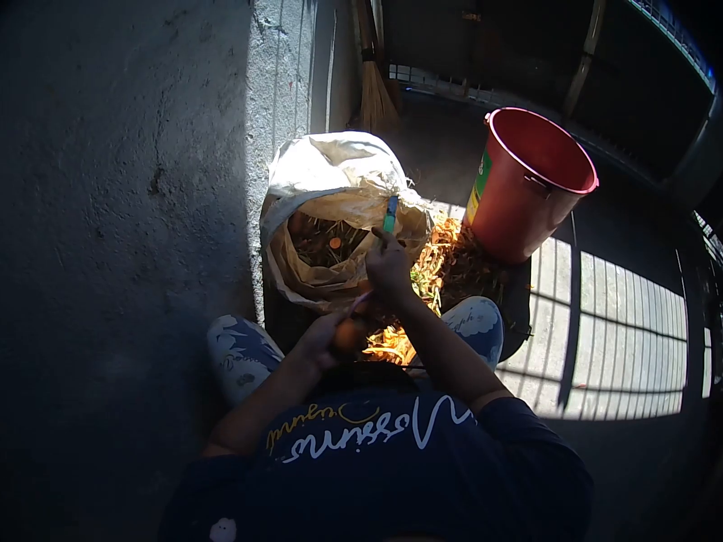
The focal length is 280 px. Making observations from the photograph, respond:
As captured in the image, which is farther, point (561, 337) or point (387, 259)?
point (561, 337)

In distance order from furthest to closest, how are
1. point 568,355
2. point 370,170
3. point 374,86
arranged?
1. point 374,86
2. point 568,355
3. point 370,170

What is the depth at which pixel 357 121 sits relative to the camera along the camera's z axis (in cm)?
149.8

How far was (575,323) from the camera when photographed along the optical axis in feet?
3.187

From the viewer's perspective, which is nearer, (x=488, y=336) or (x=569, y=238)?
(x=488, y=336)

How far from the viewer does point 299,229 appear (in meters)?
0.838

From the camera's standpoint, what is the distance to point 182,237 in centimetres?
48.3

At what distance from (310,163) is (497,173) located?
58.3 centimetres

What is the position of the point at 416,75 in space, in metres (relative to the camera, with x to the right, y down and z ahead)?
(0.450, -1.462, 1.687)

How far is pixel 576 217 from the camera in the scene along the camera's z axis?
121.5 cm

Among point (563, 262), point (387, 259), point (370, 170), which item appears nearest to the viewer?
point (387, 259)

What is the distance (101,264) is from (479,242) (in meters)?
1.178

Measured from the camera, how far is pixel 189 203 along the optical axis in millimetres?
487

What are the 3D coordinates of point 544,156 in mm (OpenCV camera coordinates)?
(774, -474, 903)

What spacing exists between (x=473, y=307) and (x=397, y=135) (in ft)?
4.395

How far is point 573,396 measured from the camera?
32.58 inches

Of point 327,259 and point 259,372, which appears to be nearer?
point 259,372

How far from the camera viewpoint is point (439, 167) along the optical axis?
142.3cm

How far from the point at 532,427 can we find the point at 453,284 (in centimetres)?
86.9

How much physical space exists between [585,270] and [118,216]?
1.731 m

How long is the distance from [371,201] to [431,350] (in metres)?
0.372

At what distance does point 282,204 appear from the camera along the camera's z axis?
56.0 cm

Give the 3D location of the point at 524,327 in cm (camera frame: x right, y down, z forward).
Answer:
(66.4, 22.1, 97.3)
